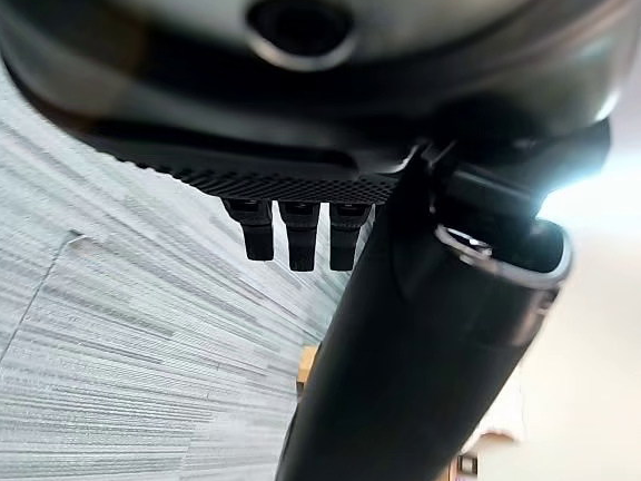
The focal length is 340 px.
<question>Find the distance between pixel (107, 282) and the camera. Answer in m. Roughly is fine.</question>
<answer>Maybe 0.68 metres.</answer>
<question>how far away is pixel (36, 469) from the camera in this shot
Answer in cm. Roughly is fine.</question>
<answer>About 55 centimetres.</answer>
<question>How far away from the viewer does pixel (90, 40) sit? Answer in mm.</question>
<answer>49 millimetres from the camera.</answer>
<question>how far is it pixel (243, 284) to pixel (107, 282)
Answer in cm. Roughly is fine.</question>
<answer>Roughly 39 centimetres.</answer>
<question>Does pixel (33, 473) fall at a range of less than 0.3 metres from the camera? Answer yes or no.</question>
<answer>No</answer>
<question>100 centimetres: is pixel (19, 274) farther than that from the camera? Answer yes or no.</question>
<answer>No</answer>
